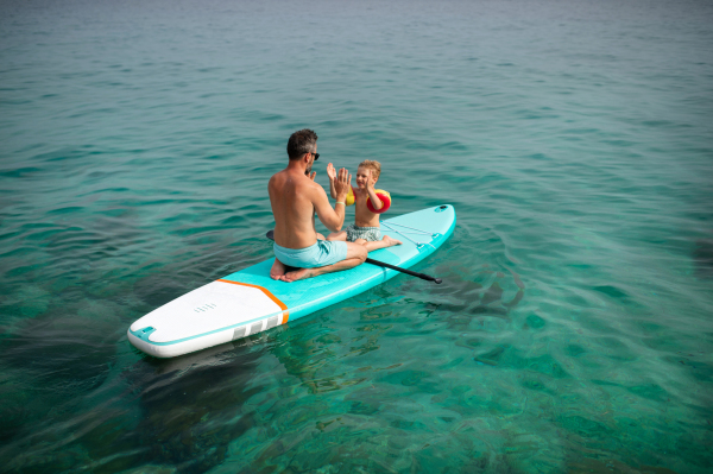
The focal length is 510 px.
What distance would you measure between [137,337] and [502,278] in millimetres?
3972

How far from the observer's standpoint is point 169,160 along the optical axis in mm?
10961

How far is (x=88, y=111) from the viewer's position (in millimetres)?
15203

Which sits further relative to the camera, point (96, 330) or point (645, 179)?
point (645, 179)

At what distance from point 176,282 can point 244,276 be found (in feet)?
3.22

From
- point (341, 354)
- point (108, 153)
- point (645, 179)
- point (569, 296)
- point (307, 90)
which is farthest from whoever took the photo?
point (307, 90)

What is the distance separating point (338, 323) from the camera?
5.20 meters

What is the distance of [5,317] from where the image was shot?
5234mm

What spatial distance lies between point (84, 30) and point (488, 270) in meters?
39.9

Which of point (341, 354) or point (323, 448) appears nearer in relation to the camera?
point (323, 448)

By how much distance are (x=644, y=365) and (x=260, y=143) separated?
378 inches

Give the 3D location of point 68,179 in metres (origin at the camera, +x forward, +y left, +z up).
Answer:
(9.76, 5.48, 1.09)

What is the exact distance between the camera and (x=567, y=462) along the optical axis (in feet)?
11.6

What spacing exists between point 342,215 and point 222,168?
611cm

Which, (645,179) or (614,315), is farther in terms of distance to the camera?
(645,179)

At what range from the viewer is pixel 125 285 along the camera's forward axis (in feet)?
19.4

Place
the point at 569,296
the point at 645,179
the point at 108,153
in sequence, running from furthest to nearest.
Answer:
the point at 108,153
the point at 645,179
the point at 569,296

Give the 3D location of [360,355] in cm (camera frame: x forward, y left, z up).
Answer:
(467, -4, -108)

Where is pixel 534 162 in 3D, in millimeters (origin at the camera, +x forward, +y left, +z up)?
(10547, -3654, 1540)

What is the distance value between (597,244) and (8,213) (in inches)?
347

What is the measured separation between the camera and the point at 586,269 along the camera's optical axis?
6266mm

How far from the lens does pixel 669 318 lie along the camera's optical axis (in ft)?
17.0

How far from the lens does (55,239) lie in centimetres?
714
